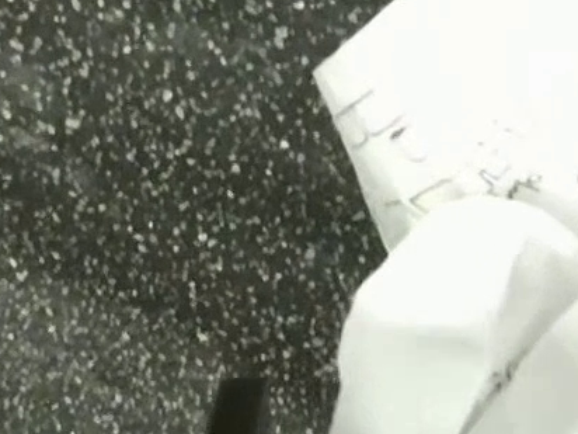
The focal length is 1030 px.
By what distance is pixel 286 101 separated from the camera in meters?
0.245

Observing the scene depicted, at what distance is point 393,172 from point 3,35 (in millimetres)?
128

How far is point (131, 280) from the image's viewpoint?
11.72 inches

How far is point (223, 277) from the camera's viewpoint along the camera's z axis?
281mm

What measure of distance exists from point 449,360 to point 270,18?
0.096 meters

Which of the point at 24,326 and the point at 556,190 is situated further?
the point at 24,326

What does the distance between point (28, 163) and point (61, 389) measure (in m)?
0.084

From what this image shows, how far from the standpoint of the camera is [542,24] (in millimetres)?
164

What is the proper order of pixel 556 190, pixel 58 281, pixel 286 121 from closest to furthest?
pixel 556 190
pixel 286 121
pixel 58 281

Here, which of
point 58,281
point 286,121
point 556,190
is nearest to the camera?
point 556,190

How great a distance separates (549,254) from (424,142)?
0.030 meters

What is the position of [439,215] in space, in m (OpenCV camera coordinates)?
(0.027, 0.000, 0.180)

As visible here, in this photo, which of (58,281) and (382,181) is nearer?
(382,181)

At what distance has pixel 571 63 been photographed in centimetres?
16.4

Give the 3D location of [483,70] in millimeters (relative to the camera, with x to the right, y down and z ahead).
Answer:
(33, -25, 174)

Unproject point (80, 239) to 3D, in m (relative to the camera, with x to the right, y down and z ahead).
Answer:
(-0.059, 0.007, 0.299)

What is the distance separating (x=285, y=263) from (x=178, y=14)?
68mm

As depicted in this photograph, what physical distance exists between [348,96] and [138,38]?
0.080 meters

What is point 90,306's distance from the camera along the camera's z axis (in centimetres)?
31.0

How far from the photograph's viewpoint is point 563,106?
0.170 metres

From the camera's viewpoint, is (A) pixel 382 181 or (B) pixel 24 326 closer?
(A) pixel 382 181

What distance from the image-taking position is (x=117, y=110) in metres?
0.269

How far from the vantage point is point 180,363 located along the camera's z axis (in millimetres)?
306
